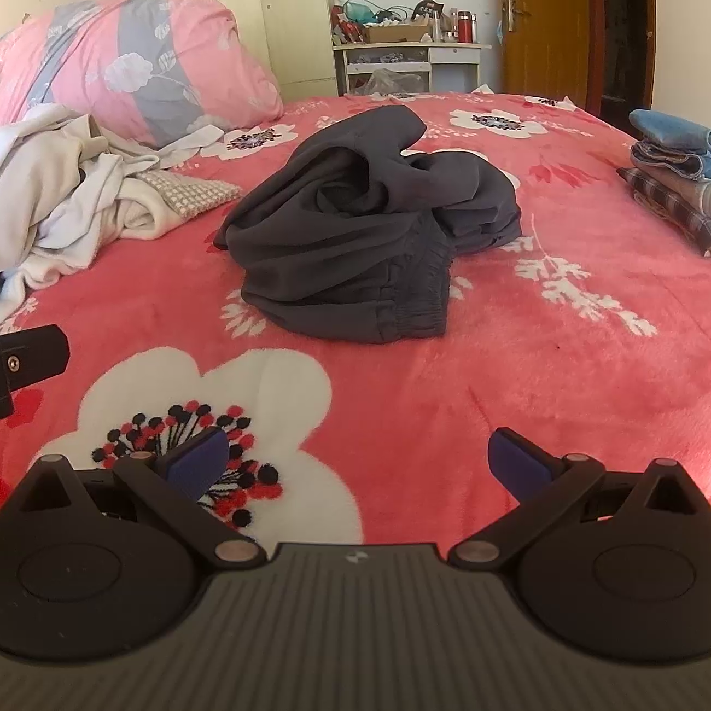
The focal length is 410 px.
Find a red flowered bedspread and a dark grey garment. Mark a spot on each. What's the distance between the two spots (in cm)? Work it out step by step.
Red flowered bedspread: pixel (594, 334), depth: about 26.7 cm
Dark grey garment: pixel (348, 243), depth: about 27.5 cm
Offset across the image: about 19.2 cm
Depth offset = 27.5 - 26.7 = 0.8 cm
Straight-line distance = sqrt(offset across the image^2 + depth offset^2) = sqrt(19.2^2 + 0.8^2) = 19.2 cm
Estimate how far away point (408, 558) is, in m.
0.055
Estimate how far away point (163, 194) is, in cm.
49.7
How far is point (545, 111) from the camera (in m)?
0.931
